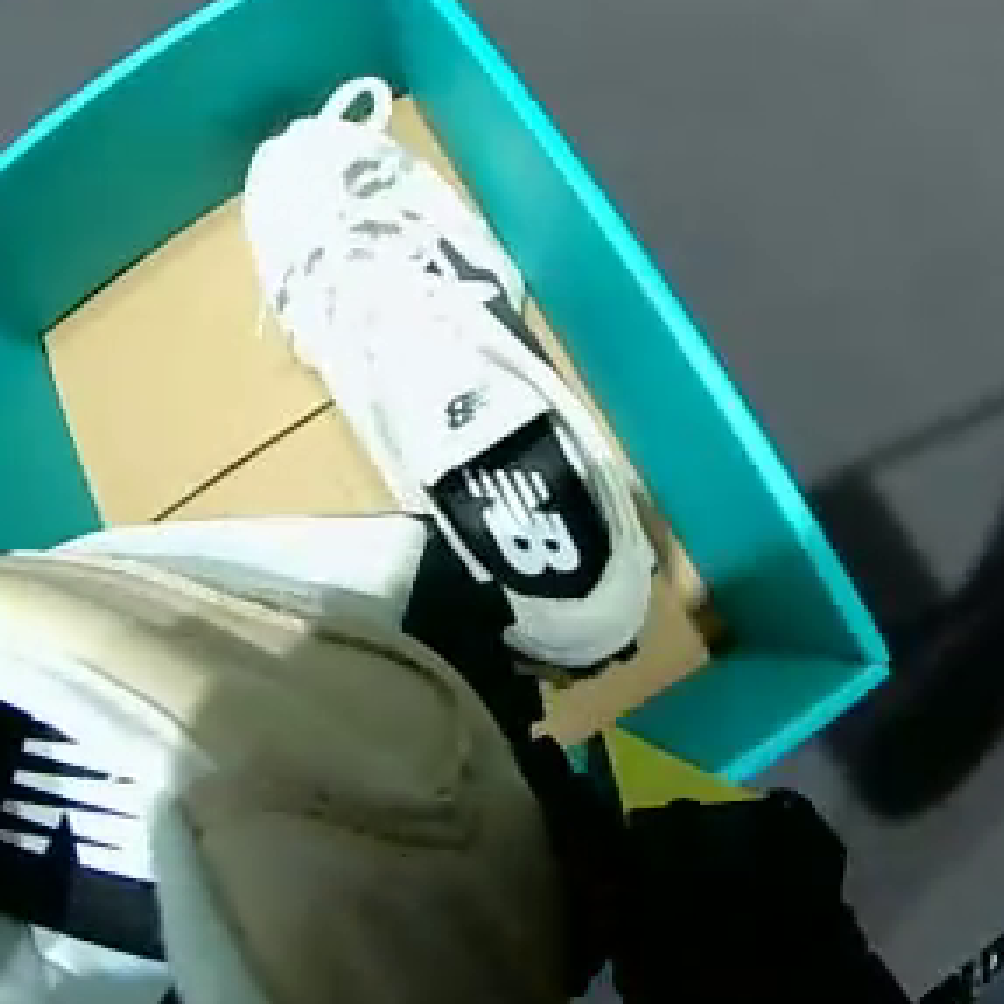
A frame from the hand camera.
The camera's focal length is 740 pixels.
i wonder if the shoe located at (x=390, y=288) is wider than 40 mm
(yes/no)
yes

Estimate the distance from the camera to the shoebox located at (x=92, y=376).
363 mm or so.

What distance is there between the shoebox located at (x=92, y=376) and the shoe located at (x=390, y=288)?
approx 217 mm

